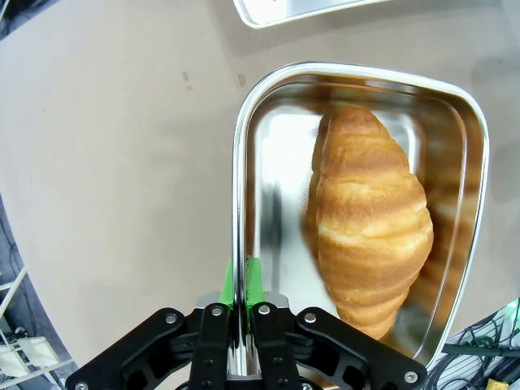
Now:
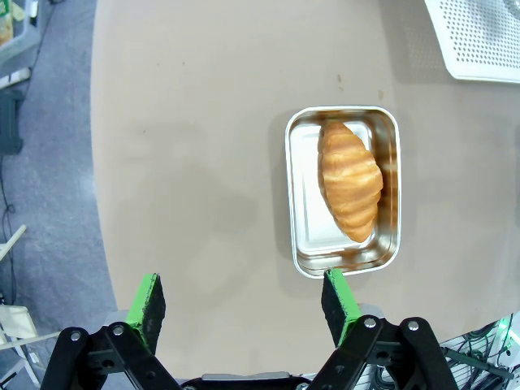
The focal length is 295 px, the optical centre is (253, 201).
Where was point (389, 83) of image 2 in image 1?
[252, 60]
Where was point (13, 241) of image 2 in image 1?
[19, 279]
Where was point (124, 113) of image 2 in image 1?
[13, 169]
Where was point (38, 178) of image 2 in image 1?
hidden
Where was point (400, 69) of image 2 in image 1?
[266, 38]
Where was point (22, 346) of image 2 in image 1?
[51, 372]
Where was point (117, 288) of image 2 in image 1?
[54, 324]
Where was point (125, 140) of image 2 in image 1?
[20, 194]
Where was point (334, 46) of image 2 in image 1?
[175, 40]
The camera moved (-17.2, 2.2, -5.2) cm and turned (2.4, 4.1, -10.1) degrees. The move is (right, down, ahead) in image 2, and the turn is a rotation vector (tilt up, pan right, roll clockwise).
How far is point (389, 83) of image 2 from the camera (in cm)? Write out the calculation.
Match in image 1: (252, 60)
Lens distortion: too large to triangulate
Depth ≈ 33.1 cm
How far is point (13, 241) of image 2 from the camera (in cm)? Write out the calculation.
Match in image 1: (19, 279)
Lens distortion: too large to triangulate
Depth ≈ 119.4 cm
